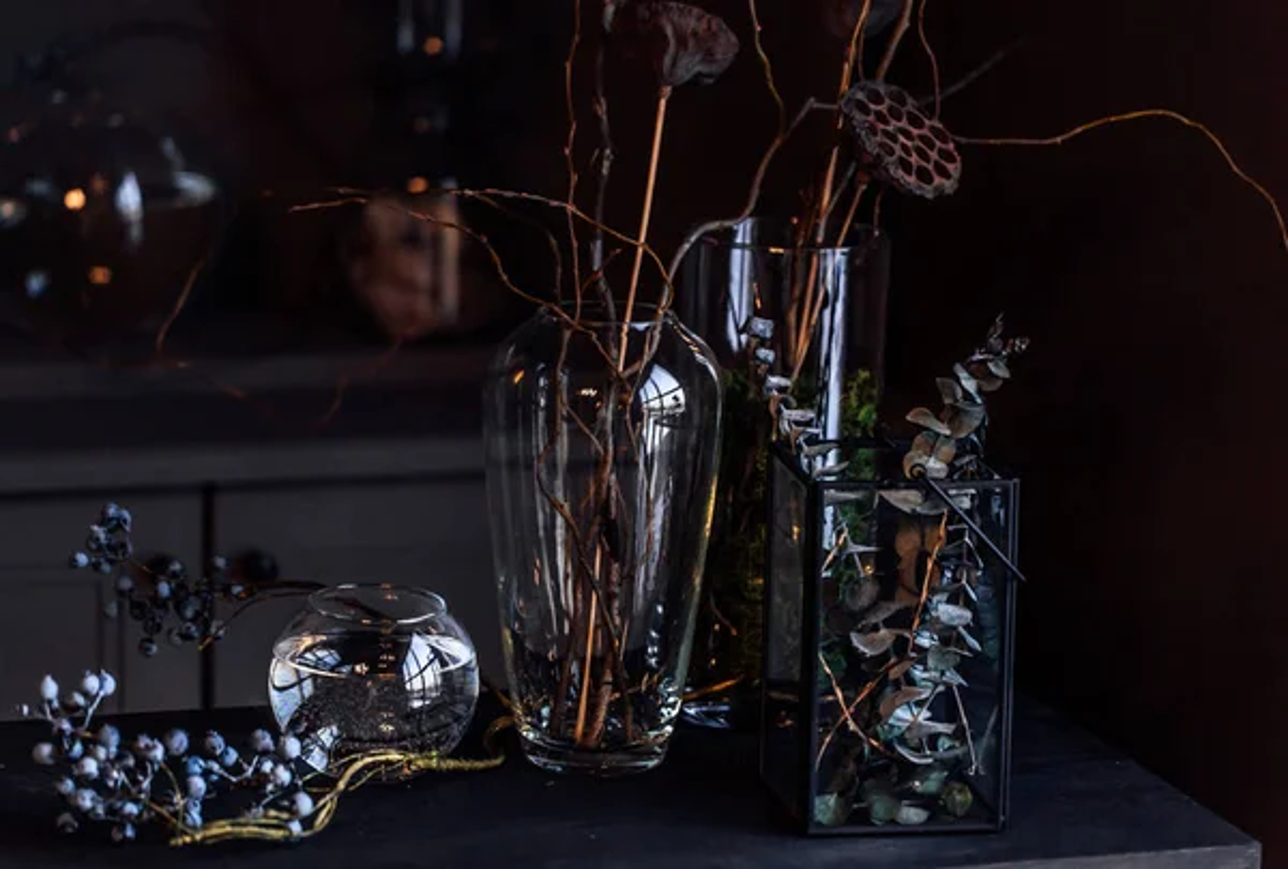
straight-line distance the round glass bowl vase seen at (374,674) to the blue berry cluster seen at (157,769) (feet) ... 0.5
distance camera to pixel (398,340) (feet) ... 8.0
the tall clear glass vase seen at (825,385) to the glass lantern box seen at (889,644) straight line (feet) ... 0.8
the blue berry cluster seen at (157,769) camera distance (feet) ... 6.1
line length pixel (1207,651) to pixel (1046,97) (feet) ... 1.5
